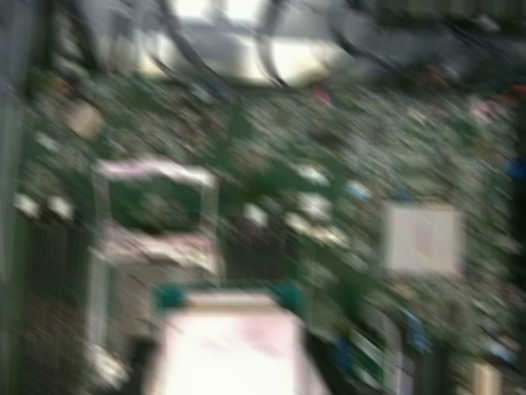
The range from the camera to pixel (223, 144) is 31.2 cm.
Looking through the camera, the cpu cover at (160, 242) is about 30.0 cm away.
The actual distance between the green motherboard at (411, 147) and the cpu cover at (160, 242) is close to 16.5 cm.
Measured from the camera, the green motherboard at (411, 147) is 32.4 cm away.
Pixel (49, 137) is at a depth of 29.9 cm.
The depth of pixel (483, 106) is 32.4 cm.
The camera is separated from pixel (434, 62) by 31.2 cm.
